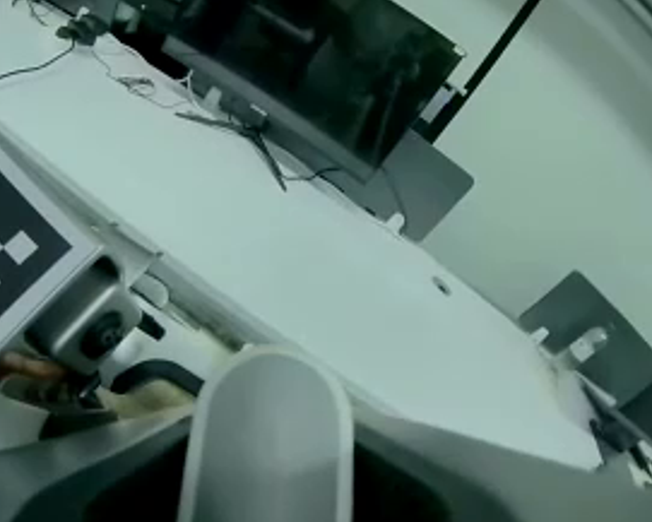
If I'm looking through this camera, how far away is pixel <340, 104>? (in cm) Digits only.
74.9
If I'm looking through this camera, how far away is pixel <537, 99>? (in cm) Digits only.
100.4
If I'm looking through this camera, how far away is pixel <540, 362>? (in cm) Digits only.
102.2
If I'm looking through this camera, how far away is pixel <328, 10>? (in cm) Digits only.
65.0
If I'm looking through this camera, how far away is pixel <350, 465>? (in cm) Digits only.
9.1
